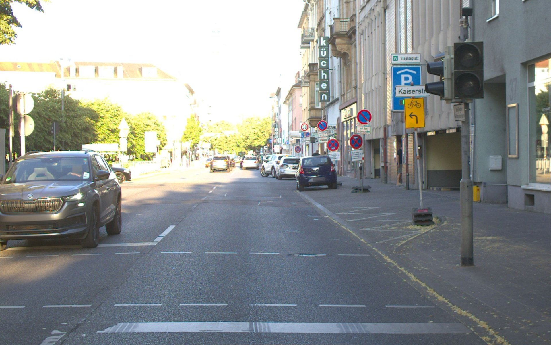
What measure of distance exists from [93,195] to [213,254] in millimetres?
2762

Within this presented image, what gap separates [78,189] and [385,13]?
32.6 meters

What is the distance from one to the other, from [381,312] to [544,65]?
13.8 m

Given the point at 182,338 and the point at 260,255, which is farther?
the point at 260,255

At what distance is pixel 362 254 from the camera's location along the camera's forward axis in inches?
617

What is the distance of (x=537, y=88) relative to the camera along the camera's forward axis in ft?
72.4

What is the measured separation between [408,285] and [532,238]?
4969 mm

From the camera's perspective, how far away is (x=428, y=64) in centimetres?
3370

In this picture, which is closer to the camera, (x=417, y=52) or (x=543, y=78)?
(x=543, y=78)

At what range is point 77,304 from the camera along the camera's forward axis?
10.2 metres

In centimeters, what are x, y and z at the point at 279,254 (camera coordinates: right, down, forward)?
(10, 132, 1534)

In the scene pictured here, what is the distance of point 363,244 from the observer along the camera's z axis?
57.4 ft

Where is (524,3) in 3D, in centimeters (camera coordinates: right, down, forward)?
(574, -377, 2253)

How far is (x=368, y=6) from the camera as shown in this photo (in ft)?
180

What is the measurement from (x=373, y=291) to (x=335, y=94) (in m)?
61.0

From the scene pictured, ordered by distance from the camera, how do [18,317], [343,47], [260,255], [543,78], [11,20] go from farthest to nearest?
1. [343,47]
2. [11,20]
3. [543,78]
4. [260,255]
5. [18,317]

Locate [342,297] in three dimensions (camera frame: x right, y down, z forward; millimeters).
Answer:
(753, 1388, 10712)

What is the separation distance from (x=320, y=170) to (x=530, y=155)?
819 inches

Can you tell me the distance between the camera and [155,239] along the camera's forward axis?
58.6 feet

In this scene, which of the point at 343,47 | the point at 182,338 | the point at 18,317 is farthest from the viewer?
the point at 343,47

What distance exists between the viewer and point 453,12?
31.1 metres

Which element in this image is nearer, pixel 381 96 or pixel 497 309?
pixel 497 309

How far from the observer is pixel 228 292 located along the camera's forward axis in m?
11.1
